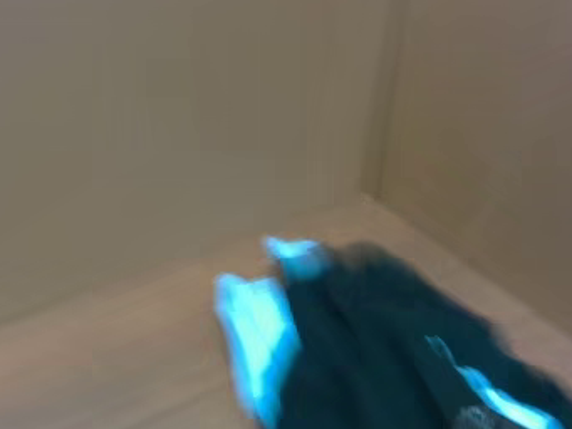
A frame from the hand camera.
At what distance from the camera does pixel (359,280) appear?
0.585 metres
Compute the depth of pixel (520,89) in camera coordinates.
0.542 metres
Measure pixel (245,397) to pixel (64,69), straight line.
0.318 metres
